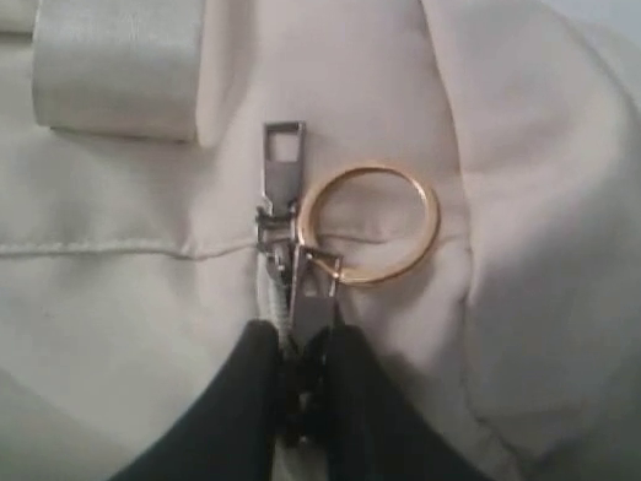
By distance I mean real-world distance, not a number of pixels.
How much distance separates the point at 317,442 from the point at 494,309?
0.135 ft

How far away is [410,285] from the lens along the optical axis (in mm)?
118

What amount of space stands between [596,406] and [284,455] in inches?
2.35

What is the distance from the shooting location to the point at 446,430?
120 millimetres

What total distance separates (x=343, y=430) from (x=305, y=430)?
19mm

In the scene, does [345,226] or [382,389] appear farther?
[345,226]

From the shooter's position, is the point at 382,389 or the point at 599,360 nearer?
the point at 382,389

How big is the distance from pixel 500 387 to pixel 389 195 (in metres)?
0.043

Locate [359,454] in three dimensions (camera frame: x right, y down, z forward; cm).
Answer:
(0.5, 2.7, 8.0)

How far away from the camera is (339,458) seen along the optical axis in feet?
0.318

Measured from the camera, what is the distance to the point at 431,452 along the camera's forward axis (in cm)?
7.8

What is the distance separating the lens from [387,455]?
0.076 meters

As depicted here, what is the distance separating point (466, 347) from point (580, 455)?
32mm

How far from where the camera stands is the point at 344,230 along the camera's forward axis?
0.409 ft

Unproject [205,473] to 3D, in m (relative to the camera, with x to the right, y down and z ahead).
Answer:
(-0.013, 0.026, 0.070)

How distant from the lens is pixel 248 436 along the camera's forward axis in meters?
0.080

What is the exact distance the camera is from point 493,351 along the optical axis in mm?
118

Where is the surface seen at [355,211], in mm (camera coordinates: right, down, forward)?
(7, -6, 126)

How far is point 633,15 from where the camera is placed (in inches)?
9.48
